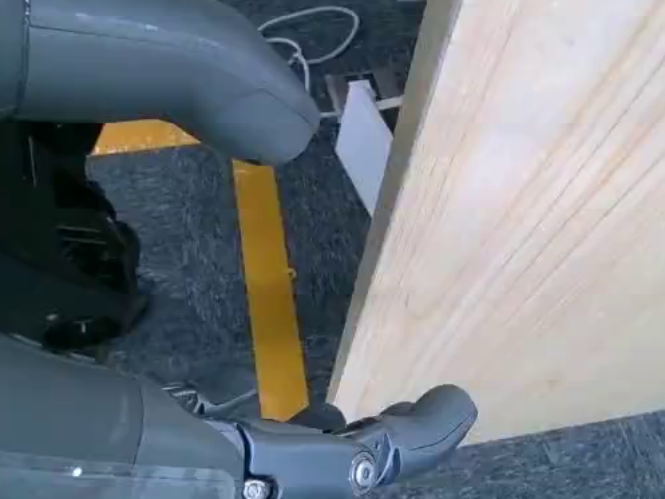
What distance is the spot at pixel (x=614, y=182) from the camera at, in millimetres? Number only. 199
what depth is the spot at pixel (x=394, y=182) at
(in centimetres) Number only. 18.3
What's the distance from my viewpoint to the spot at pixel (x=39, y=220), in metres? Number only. 0.302
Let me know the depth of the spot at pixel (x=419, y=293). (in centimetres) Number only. 25.3
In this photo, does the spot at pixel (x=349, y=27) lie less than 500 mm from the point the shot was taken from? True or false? False
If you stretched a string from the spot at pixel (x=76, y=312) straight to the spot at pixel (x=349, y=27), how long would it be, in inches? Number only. 34.5
